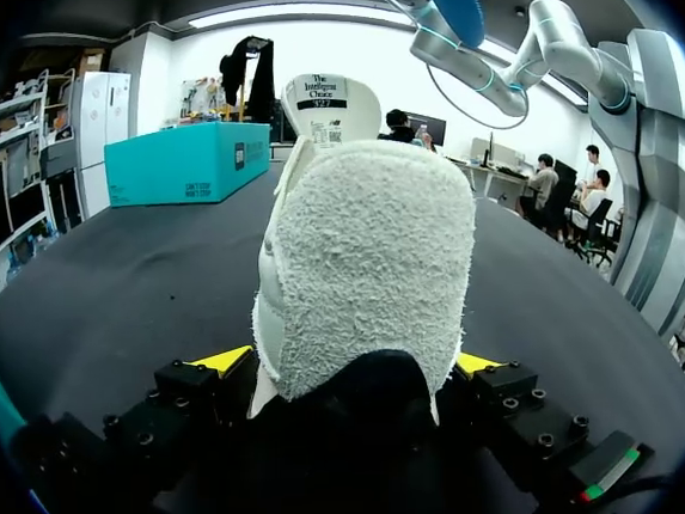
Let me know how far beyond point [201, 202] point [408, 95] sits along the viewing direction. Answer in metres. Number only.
2.22
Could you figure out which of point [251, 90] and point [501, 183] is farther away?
point [501, 183]
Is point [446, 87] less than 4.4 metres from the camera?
Yep.
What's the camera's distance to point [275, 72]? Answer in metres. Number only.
2.38
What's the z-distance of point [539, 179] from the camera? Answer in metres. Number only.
2.37
